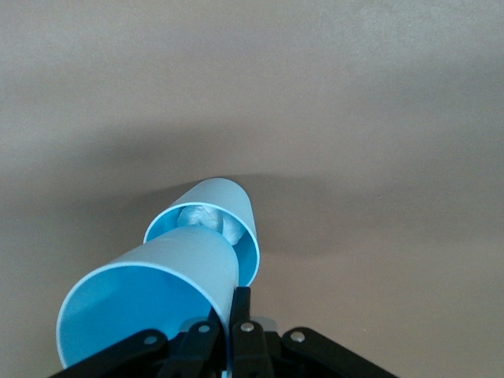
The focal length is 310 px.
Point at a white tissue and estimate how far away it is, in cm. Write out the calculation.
Position in the image: (209, 216)
Endpoints: (181, 211), (243, 233)
Span in pixels = √((243 − 181)² + (233 − 211)²) = 66 px
True span ≈ 4.9 cm
Distance = focal length × true span ÷ span in pixels = 310 × 4.9 ÷ 66 = 23.0 cm
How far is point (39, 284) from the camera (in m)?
0.317
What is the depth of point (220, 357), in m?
0.118
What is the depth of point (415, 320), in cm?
30.8
